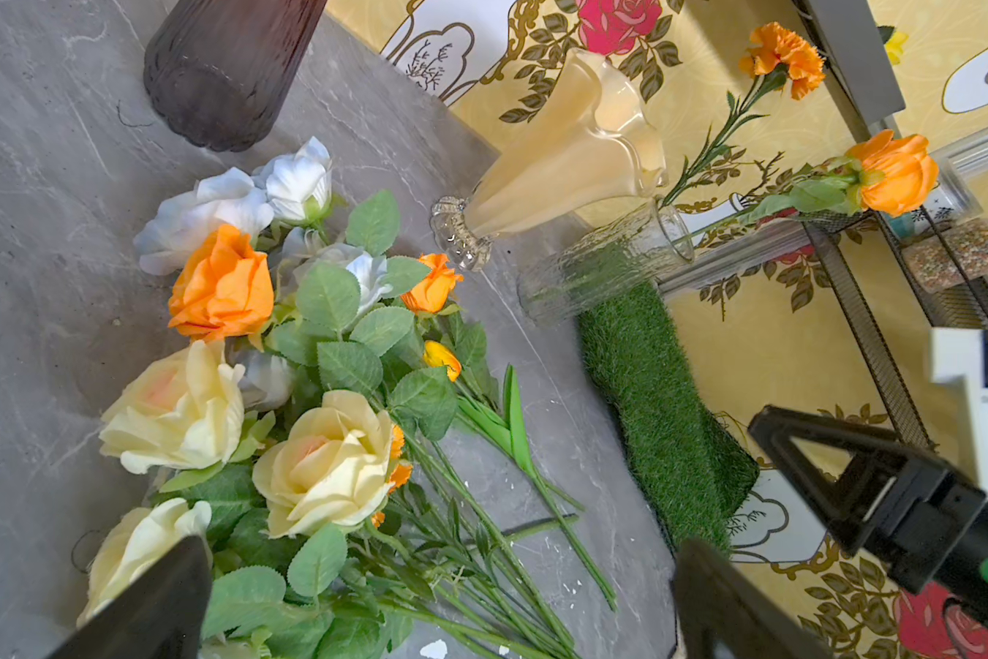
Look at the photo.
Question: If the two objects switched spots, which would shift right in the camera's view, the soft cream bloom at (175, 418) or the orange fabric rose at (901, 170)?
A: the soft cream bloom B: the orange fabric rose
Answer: A

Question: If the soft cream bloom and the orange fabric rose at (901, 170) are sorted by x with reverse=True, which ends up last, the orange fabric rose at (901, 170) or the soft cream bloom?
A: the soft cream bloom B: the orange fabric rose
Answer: A

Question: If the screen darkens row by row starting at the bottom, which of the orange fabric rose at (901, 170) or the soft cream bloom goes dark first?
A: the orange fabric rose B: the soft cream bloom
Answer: B

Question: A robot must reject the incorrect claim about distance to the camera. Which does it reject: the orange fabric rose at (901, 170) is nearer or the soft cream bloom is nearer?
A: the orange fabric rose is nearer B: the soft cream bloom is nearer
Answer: A

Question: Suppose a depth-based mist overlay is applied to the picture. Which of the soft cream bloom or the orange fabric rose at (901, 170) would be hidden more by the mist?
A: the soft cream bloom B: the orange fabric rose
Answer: B

